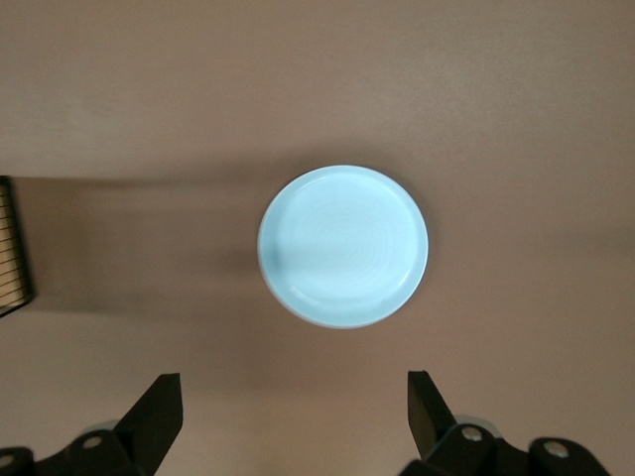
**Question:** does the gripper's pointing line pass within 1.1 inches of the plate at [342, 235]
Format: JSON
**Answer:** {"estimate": false}

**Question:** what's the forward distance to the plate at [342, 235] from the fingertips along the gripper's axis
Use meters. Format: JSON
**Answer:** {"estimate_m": 0.276}

